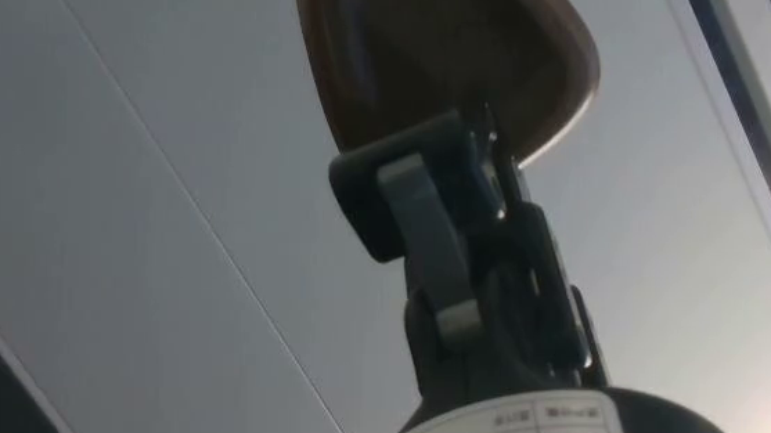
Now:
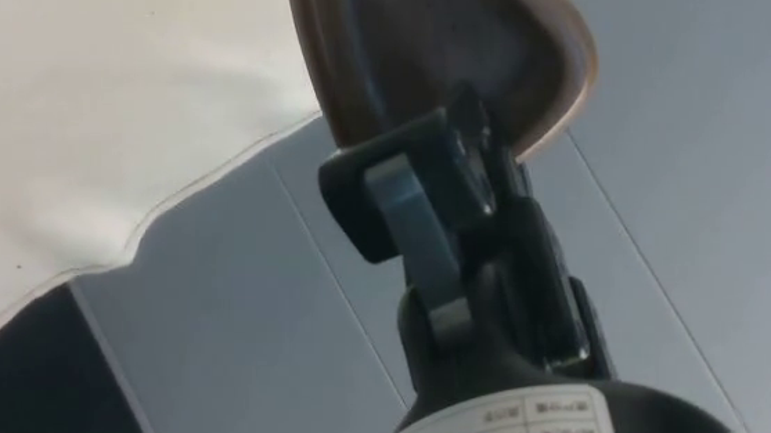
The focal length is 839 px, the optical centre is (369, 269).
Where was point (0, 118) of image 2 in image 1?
out of view
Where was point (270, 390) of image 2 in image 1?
[36, 162]
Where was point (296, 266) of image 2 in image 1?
[52, 32]
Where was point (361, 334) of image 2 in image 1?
[129, 101]
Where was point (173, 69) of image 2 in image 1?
out of view
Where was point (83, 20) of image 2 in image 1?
out of view
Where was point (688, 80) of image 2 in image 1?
out of view
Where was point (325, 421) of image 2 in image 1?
[98, 189]
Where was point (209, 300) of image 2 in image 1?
out of view
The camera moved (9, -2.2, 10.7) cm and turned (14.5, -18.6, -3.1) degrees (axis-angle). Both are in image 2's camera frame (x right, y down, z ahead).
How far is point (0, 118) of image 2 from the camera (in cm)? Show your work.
In image 1: out of view, so can't triangulate
Depth ≈ 39.3 cm
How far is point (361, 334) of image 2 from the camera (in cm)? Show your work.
In image 1: (129, 101)
Lens distortion: small
Without the rotation = (129, 101) rotated by (-14.5, 18.6, 3.1) degrees = (414, 315)
Disparity in x = 414 − 361 = 53 px
Pixels from centre = 414 − 369 = 45 px
Depth = (focal length × move right − pixels from centre × move ahead) / disparity = (839 × 9 − 45 × 10.7) / 53 = (7551 − 481.5) / 53 = 7069.5 / 53 = 133.4 cm
